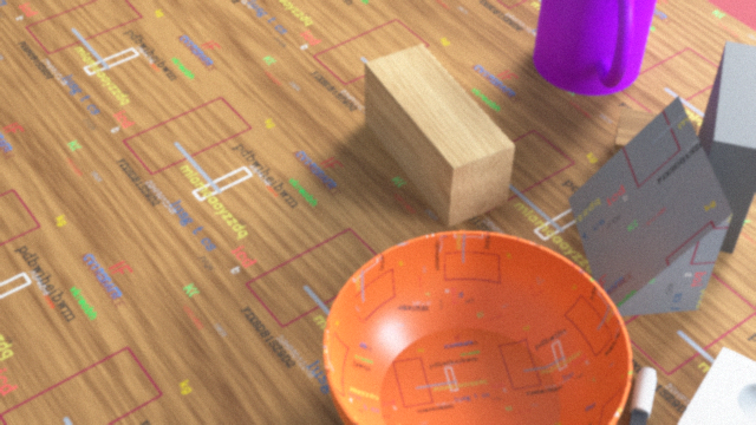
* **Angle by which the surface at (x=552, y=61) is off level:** 90 degrees
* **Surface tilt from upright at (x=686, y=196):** 34 degrees
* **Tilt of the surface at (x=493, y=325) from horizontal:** 36 degrees
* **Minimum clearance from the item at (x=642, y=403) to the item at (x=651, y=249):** 4.2 cm
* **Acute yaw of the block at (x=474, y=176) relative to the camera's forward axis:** 29 degrees
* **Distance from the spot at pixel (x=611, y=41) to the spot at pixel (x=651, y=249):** 17.5 cm
